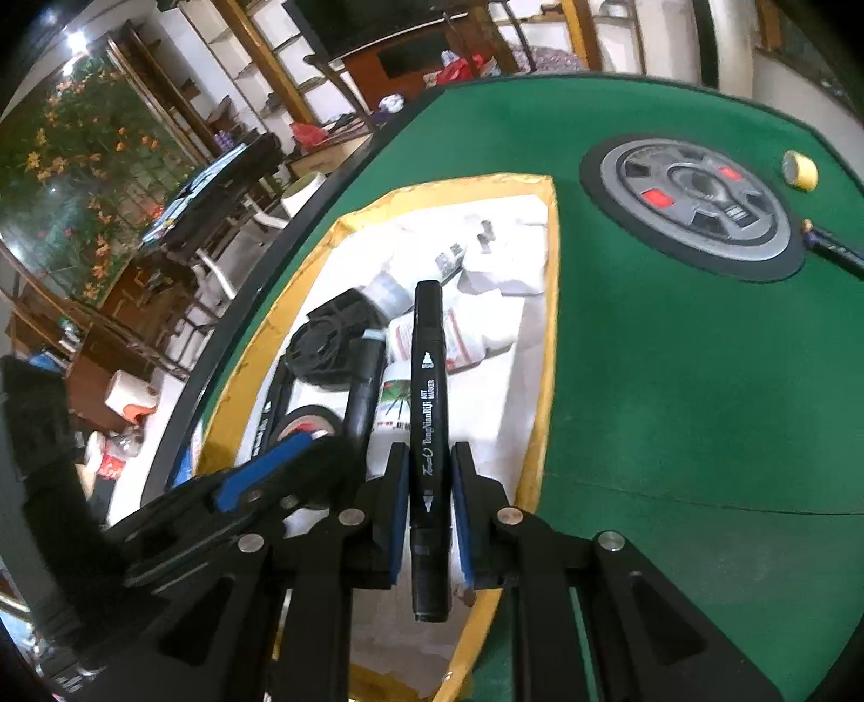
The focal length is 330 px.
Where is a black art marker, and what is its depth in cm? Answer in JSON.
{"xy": [430, 481], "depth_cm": 10.8}
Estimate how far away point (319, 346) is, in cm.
19.1
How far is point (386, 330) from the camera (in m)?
0.182
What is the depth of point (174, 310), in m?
1.440
